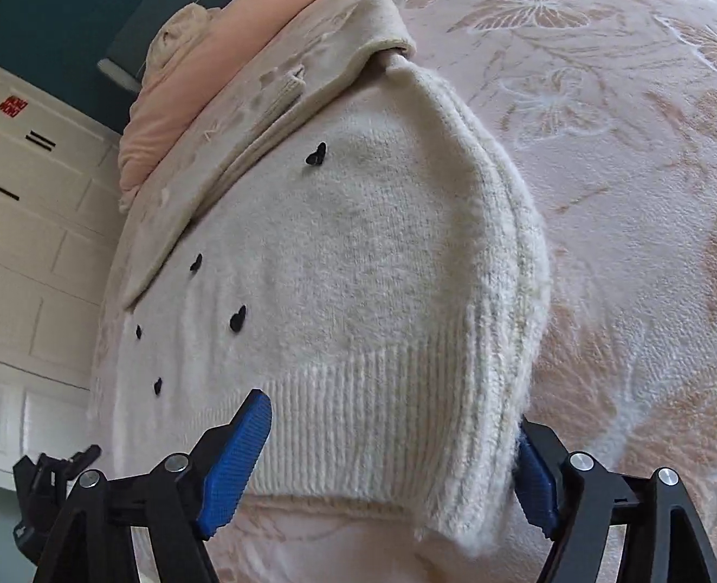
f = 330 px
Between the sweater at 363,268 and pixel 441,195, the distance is five centimetres.
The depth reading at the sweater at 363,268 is sixteen centimetres.
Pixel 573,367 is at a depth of ten centimetres.
